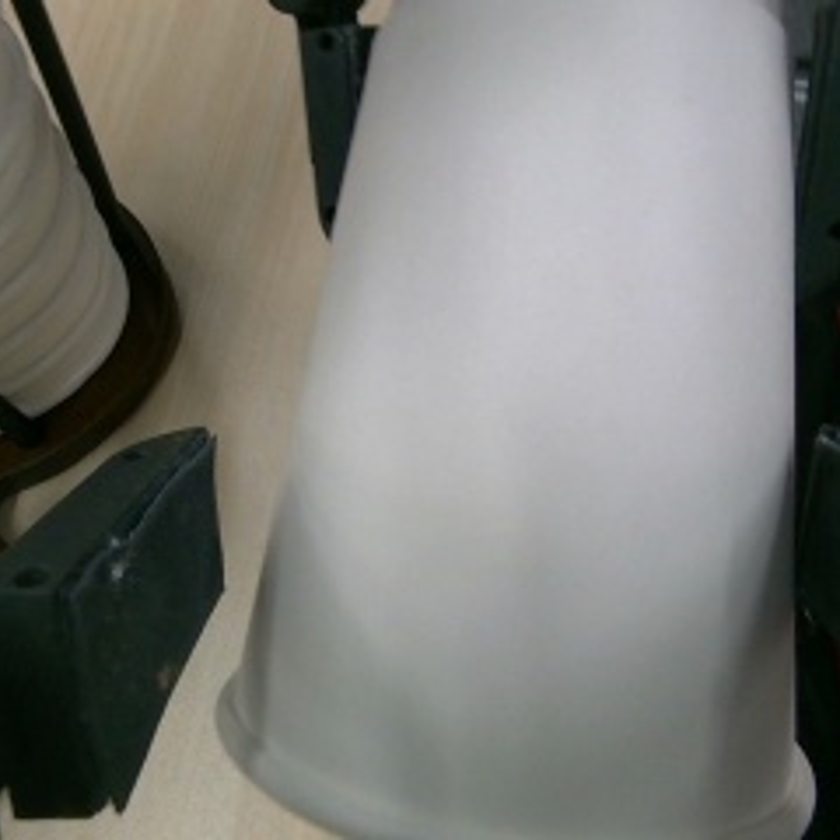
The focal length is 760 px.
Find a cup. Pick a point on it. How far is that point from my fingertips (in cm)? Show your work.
Where the fingertips would meet: at (499, 470), depth ≈ 11.4 cm
Cup: at (551, 439), depth ≈ 7.3 cm
Ahead = object depth - fingertip depth = 7.3 - 11.4 = -4.1 cm
Right of the fingertips ≈ 0.2 cm
Down from the fingertips ≈ -0.6 cm
Distance = √(ahead² + right² + down²) = √((-4.1)² + 0.2² + (-0.6)²) = 4.1 cm
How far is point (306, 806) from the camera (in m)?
0.07
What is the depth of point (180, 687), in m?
0.18
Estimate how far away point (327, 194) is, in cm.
12.8
